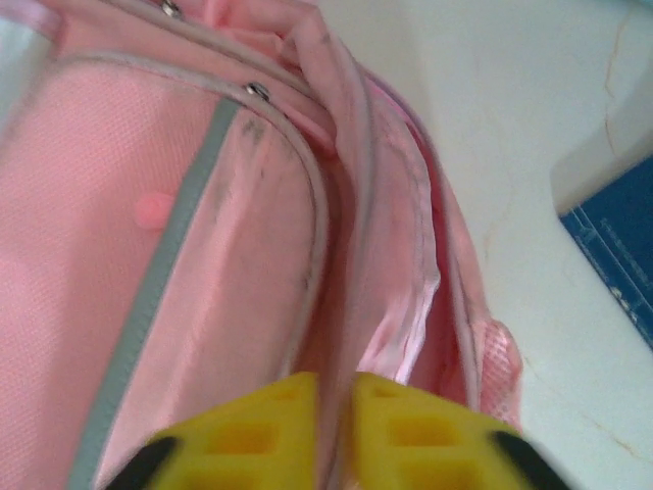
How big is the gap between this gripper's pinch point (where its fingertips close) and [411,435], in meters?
0.025

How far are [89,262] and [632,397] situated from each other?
32.6 cm

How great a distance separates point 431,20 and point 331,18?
67 mm

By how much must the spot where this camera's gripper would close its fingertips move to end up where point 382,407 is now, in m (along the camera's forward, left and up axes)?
(-0.021, -0.008, 0.005)

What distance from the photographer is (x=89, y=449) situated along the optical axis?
0.638ft

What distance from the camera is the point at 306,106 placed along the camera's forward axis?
214 mm

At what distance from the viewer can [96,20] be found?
0.219m

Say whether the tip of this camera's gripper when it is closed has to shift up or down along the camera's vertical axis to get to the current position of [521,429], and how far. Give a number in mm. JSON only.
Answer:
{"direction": "down", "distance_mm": 75}

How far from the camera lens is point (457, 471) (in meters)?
0.059

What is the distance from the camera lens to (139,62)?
219 mm

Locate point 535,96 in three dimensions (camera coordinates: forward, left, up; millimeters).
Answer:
(263, -138, 97)

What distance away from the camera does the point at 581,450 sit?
23.5cm

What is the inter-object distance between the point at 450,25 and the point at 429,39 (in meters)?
0.019

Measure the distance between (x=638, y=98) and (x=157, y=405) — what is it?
0.354 m

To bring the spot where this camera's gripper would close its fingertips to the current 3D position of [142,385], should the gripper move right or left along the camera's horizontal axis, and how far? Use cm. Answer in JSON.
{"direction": "left", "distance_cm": 9.4}

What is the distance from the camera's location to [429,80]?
258 mm

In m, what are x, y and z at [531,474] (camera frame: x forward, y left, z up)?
(0.054, -0.028, -0.031)

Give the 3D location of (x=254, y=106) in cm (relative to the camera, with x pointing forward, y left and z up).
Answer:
(21.5, 3.9, 7.3)

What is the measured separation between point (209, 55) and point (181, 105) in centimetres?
3.2

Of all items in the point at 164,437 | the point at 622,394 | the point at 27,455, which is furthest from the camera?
the point at 622,394

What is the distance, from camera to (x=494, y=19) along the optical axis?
0.268m

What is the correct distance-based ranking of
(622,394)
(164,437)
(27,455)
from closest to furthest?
(164,437) < (27,455) < (622,394)

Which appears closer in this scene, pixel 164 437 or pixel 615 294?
pixel 164 437

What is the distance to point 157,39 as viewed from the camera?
8.63 inches

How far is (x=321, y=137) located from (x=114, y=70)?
0.121 meters

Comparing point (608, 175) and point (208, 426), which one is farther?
point (608, 175)

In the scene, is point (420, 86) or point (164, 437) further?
point (420, 86)
